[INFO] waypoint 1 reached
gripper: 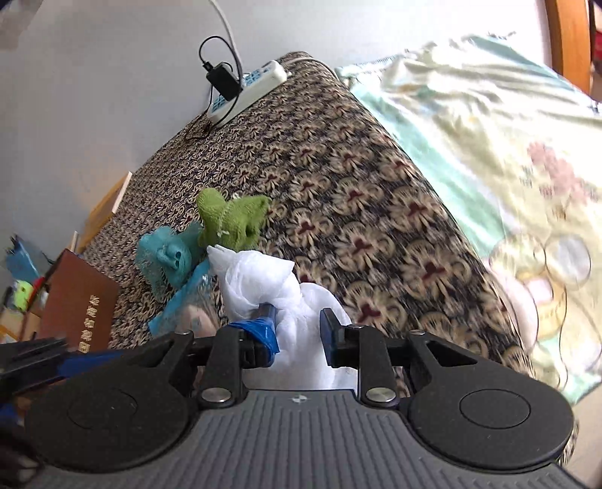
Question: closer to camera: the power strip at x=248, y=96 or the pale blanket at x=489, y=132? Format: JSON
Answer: {"answer": "pale blanket"}

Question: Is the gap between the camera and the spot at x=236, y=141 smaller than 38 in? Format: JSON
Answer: {"answer": true}

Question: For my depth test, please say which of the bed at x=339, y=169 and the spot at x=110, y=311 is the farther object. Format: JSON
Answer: {"answer": "spot at x=110, y=311"}

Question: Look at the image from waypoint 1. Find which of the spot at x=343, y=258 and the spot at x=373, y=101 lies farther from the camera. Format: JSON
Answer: {"answer": "spot at x=373, y=101"}

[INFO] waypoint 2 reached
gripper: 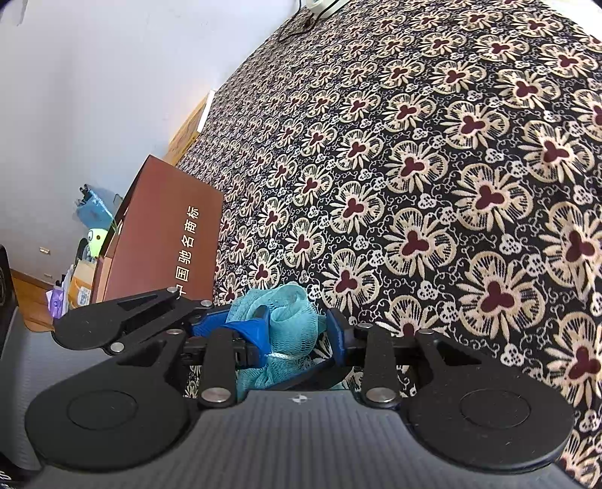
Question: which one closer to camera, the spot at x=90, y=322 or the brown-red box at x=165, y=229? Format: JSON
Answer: {"answer": "spot at x=90, y=322"}

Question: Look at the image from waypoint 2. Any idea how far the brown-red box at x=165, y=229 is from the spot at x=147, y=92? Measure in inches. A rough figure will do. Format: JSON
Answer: {"answer_in": 24}

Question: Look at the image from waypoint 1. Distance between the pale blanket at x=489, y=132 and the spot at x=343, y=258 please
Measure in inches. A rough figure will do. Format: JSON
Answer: {"answer_in": 13}

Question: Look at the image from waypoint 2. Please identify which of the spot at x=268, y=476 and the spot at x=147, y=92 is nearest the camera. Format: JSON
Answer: {"answer": "spot at x=268, y=476"}

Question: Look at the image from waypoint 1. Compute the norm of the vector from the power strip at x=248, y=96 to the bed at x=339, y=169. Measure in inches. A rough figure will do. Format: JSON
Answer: {"answer_in": 12}

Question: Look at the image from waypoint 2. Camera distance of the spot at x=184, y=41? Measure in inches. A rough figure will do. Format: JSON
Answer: {"answer_in": 20}

